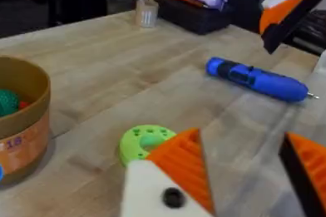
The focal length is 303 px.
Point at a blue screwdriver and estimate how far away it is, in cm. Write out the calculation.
Pixel: (259, 79)
Edges: (207, 62), (308, 96)
Span in pixels = √((308 - 207)² + (96 - 62)²) = 107 px
Actual span ≈ 21.2 cm
Distance from the camera = focal length × actual span / span in pixels = 303 × 21.2 / 107 = 60.0 cm
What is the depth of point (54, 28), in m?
0.717
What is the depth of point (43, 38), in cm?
66.6
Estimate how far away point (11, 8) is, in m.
2.859
